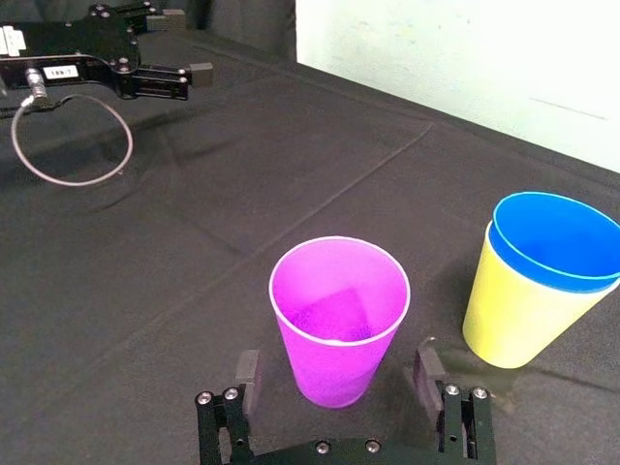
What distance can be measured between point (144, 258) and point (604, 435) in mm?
317

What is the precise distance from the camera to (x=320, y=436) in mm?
203

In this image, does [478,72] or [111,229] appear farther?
[478,72]

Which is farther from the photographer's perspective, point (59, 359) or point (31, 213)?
point (31, 213)

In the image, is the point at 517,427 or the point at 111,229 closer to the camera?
the point at 517,427

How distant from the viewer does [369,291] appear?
0.207 meters

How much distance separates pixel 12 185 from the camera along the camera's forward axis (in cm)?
36.5

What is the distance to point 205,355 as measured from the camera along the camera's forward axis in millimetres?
237

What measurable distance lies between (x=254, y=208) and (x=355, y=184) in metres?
0.102

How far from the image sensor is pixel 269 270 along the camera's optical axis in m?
0.290

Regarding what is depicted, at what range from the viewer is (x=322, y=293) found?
0.218 metres

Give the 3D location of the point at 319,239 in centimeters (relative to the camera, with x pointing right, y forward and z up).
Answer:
(0.3, 19.4, -0.1)

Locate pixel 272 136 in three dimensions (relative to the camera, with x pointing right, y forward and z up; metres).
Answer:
(-0.048, 0.443, 0.119)

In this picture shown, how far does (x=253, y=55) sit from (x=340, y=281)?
22.12 inches

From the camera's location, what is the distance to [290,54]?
812 mm

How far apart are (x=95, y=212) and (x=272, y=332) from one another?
20.7 centimetres

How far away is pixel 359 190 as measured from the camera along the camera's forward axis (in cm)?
36.8

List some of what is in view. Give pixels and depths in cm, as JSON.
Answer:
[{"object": "purple cup", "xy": [339, 320], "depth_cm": 23.2}]
